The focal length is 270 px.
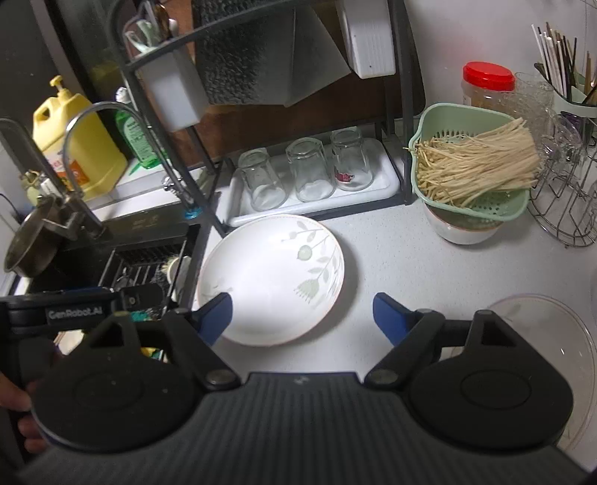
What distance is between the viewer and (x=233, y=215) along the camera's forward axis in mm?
434

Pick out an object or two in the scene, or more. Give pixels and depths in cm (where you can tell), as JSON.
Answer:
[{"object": "clear glass bowl", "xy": [552, 328]}, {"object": "white bowl", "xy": [459, 229], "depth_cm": 26.2}, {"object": "counter", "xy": [392, 257], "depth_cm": 33.6}]

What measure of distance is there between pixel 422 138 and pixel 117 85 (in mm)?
668

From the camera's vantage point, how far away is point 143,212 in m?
0.544

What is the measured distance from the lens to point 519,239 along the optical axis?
0.298m

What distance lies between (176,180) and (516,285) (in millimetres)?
538

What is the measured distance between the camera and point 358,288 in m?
0.320

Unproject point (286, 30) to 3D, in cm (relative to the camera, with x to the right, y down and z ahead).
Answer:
(-1.6, -19.3, 21.7)

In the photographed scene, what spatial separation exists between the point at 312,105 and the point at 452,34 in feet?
0.906

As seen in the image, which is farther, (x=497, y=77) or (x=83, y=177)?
(x=83, y=177)

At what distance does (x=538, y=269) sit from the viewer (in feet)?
0.858

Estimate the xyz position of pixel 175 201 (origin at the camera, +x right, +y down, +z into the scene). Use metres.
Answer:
(-0.263, -0.056, 0.529)

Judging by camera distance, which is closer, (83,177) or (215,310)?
(215,310)

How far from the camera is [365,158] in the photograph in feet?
1.305

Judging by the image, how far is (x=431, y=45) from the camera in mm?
340

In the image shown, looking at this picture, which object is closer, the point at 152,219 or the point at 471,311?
the point at 471,311

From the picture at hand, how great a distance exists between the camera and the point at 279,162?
0.424m

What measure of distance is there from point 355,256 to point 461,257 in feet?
0.460
